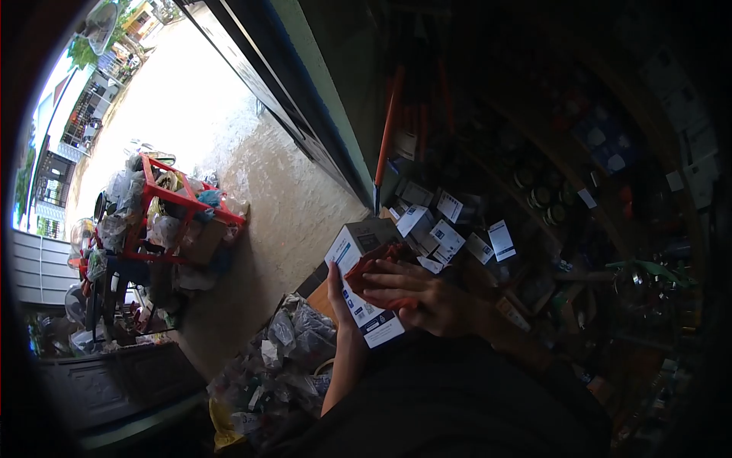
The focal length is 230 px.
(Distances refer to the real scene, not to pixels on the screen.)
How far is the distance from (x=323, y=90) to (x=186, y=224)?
1.229 meters

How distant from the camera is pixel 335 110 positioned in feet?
1.542

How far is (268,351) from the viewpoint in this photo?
113.0 centimetres

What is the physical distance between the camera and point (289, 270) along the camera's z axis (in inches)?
59.65

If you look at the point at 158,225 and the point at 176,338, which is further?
the point at 176,338

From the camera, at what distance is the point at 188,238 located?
1297 millimetres

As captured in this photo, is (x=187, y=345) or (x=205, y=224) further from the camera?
(x=187, y=345)

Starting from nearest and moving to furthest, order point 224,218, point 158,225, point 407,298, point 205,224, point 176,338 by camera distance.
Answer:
point 407,298, point 158,225, point 205,224, point 224,218, point 176,338

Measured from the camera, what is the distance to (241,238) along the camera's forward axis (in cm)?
151.7

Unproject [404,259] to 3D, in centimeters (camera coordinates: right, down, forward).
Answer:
(5.0, 3.9, 34.3)

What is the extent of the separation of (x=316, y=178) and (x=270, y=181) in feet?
1.229

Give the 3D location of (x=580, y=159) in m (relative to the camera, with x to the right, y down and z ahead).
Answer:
(0.599, -0.212, 0.439)

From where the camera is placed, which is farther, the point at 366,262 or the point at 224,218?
the point at 224,218

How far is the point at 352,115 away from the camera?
478 millimetres

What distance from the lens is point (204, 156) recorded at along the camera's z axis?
1751 mm

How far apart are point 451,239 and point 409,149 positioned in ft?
1.793

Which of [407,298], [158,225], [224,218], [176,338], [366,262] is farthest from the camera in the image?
[176,338]

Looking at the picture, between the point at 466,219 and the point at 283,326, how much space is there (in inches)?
44.46

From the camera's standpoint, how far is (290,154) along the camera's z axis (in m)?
1.641

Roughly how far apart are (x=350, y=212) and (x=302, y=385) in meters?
1.157

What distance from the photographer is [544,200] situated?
0.737 m

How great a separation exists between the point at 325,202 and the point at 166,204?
104.2 cm

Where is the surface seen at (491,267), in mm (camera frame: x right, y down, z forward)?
(631, 175, 1097)
